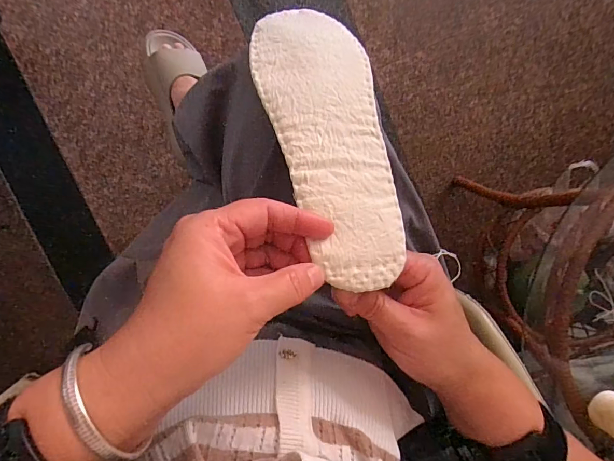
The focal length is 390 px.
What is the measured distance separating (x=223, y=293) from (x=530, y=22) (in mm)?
1062

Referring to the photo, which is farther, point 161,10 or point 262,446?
point 161,10

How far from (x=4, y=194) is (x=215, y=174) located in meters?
0.80

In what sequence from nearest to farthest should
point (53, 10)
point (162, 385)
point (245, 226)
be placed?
point (162, 385) → point (245, 226) → point (53, 10)

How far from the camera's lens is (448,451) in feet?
0.88

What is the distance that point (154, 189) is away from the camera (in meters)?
0.91

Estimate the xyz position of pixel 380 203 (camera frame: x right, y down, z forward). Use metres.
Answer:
(0.045, -0.017, 0.242)

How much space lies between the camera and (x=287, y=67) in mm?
275

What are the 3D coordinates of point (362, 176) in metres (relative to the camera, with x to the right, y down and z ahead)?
(0.034, -0.034, 0.244)

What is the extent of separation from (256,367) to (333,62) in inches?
8.62

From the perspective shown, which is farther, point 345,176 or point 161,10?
point 161,10

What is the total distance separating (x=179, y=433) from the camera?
0.22 m

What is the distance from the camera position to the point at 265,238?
0.23 m

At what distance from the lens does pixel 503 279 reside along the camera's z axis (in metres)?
0.74

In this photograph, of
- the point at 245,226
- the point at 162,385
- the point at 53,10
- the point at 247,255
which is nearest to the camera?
the point at 162,385

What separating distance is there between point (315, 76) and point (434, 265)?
150mm

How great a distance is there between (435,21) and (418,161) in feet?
1.05

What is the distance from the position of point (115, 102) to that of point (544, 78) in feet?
3.30

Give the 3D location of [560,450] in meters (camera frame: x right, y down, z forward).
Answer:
(0.159, 0.138, 0.247)

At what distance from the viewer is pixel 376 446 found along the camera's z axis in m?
0.24

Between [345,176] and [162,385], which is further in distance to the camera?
[345,176]

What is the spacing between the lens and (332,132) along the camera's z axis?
0.25 m

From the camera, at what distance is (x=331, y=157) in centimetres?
24.4
